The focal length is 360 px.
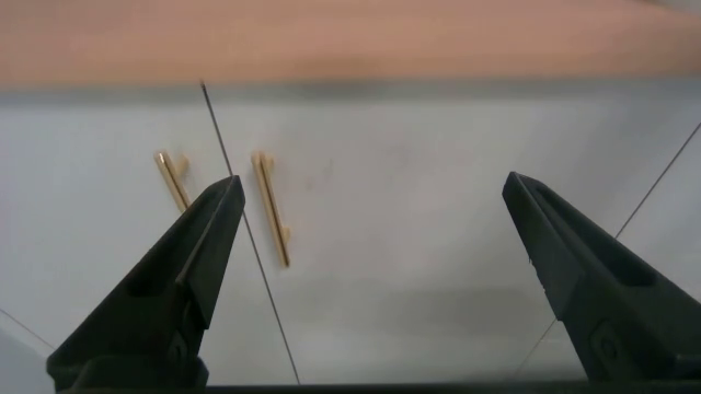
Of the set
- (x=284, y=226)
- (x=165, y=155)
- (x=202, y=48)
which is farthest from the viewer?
(x=284, y=226)

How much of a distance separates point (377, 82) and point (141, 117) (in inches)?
7.54

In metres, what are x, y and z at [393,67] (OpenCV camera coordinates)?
(0.032, -0.094, 0.251)

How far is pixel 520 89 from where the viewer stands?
10.77 inches

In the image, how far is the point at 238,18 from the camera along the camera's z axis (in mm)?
279

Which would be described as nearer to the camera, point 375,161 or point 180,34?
point 180,34

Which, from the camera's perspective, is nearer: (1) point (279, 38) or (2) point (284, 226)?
(1) point (279, 38)

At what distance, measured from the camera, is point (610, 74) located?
10.21 inches

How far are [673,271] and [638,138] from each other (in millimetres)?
262

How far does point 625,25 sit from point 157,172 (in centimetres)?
39.5

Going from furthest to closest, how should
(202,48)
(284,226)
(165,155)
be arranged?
(284,226), (165,155), (202,48)

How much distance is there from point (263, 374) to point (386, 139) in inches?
22.53

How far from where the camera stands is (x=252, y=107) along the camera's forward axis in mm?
286

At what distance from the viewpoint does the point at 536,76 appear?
0.871 feet

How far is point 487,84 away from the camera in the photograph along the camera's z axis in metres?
0.271

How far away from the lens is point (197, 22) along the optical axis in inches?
10.88

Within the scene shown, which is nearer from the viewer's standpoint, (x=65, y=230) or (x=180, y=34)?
(x=180, y=34)

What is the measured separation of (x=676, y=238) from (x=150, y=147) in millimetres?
557

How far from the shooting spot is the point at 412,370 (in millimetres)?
668

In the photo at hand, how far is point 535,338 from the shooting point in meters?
0.571

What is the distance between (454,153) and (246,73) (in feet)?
0.600

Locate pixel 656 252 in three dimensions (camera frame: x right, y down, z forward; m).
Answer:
(0.363, 0.059, 0.420)

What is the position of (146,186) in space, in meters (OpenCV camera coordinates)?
(-0.194, -0.015, 0.346)
